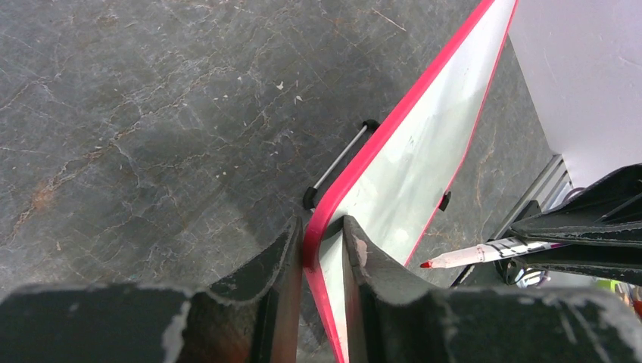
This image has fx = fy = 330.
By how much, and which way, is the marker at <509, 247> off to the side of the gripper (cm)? 10 to the right
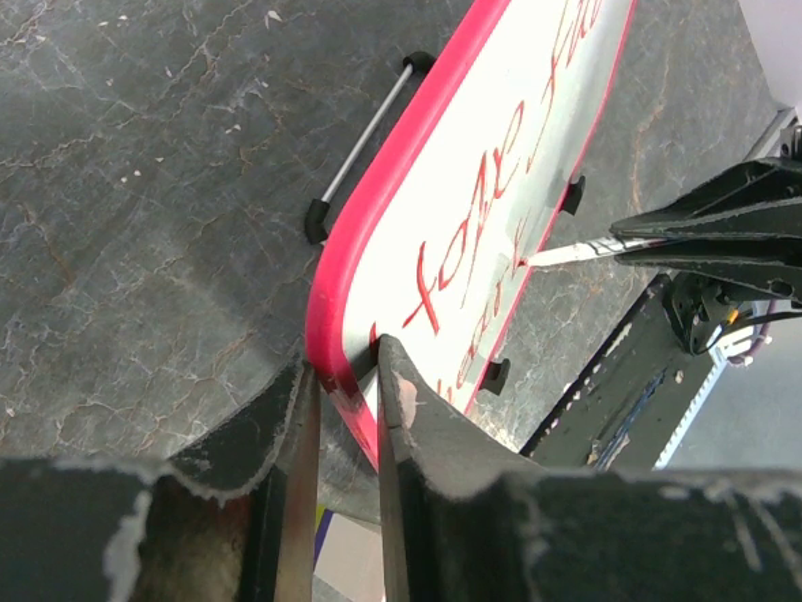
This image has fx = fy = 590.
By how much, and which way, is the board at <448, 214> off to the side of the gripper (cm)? 3 to the right
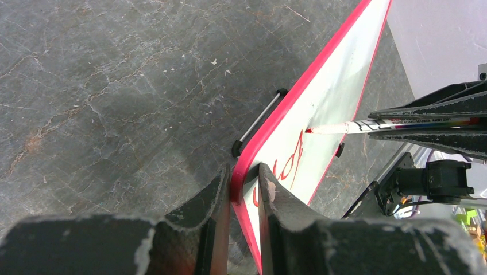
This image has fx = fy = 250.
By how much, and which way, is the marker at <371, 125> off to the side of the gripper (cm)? 10 to the right
